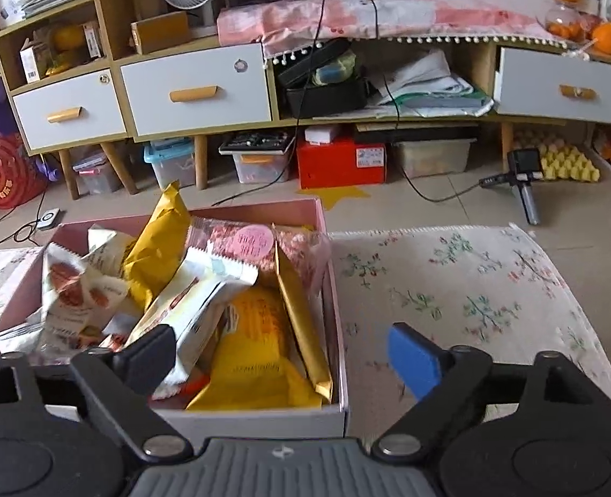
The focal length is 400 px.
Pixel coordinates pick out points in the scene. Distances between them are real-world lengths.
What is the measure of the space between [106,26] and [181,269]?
85.6 centimetres

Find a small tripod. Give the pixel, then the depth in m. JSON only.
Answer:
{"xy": [523, 183], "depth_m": 0.839}

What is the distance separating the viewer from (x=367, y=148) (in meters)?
0.975

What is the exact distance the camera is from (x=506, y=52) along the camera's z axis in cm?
76.0

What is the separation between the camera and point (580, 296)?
2.236 ft

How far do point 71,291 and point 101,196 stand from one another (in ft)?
3.356

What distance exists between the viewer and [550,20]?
871 mm

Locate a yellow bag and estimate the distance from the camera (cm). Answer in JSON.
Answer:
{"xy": [252, 354], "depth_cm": 21.0}

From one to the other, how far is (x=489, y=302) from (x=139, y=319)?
25.5 centimetres

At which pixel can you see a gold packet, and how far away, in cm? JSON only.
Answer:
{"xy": [300, 322], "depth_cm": 20.8}

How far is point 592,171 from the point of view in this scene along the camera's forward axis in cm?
97.4

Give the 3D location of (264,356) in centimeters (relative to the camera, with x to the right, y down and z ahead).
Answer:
(-2.2, 5.9, 21.0)

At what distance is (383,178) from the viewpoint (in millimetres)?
1026

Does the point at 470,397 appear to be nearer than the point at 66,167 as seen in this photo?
Yes

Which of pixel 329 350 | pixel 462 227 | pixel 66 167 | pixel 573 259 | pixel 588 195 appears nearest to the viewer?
pixel 329 350

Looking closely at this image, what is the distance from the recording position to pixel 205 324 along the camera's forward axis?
210 millimetres

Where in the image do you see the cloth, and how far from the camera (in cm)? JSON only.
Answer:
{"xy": [472, 290], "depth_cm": 29.6}

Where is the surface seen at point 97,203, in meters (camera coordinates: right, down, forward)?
(-0.627, -0.134, 1.085)

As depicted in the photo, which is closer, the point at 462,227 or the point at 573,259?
the point at 462,227

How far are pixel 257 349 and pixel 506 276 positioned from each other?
8.56 inches

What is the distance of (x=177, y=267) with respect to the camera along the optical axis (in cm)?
25.7
